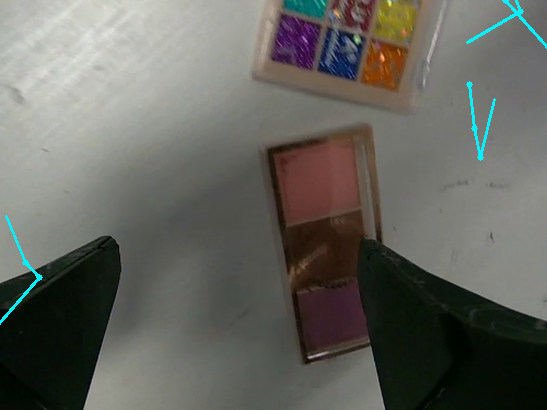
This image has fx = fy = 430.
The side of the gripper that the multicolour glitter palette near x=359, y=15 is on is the right.
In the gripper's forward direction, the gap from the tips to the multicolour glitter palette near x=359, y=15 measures 3.3 inches.
